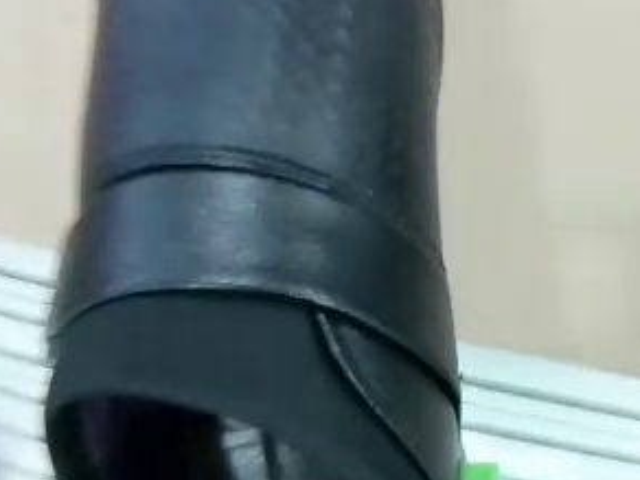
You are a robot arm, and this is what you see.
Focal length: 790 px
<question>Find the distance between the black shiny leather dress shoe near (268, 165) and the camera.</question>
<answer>Maybe 12.0 centimetres.</answer>
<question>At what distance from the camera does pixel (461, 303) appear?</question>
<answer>The camera is 37.2 centimetres from pixel (461, 303).</answer>
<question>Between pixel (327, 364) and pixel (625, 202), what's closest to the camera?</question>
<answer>Pixel (327, 364) is closer.</answer>
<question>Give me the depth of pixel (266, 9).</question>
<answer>Roughly 13.0 centimetres from the viewpoint.</answer>
